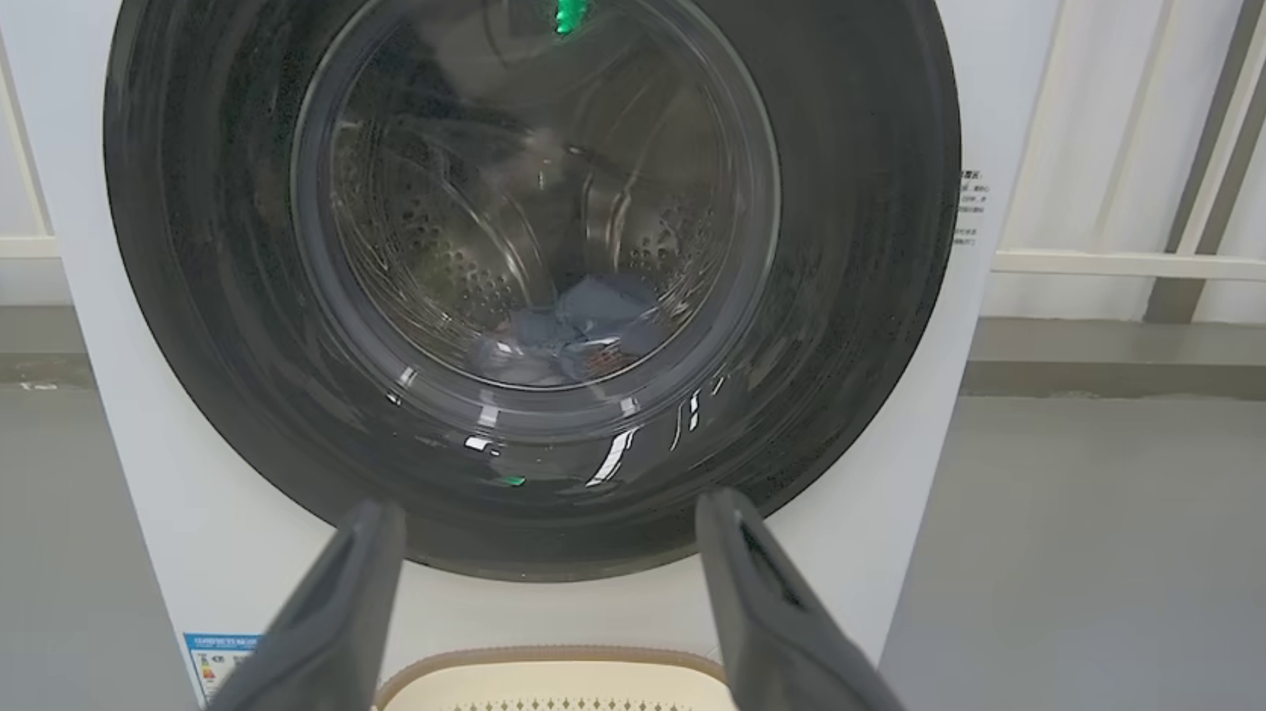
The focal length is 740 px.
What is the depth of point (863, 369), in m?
0.441
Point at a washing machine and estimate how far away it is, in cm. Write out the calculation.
Pixel: (529, 131)
Endpoints: (68, 274), (984, 274)
Size in pixels = 984 − 68 = 916 px
True size ≈ 55.4 cm
Distance = focal length × true size / size in pixels = 740 × 55.4 / 916 = 44.8 cm
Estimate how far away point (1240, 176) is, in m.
1.246
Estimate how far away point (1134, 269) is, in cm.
129.6
